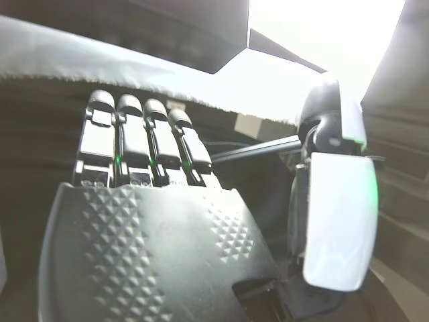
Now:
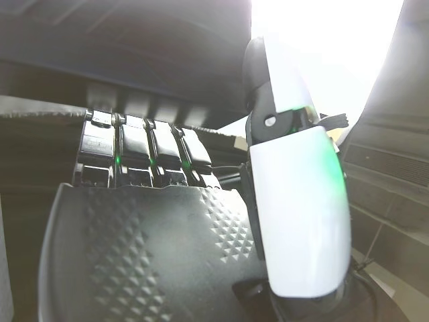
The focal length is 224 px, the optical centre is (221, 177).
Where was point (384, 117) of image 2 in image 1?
[384, 108]
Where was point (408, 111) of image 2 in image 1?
[408, 103]
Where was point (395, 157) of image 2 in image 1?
[393, 149]
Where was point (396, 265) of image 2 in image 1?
[387, 256]
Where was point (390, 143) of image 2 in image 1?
[388, 135]
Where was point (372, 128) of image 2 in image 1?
[371, 119]
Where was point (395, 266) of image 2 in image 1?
[386, 256]
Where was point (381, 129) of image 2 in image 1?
[380, 120]
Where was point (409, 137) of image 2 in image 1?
[407, 129]
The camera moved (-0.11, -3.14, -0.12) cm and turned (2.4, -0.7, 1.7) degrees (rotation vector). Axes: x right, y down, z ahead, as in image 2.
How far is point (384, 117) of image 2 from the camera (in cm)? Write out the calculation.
Same point in image 1: (384, 108)
Lens distortion: small
Corrected for the turn = (384, 108) rotated by (-2.4, 0.7, -1.7) degrees = (384, 113)
Disparity in y = 113 - 117 = -4 px, too small to triangulate
Depth ~ 156.7 cm
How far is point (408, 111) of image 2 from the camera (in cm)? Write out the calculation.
Same point in image 1: (408, 103)
Lens distortion: too large to triangulate
Depth ~ 144.8 cm
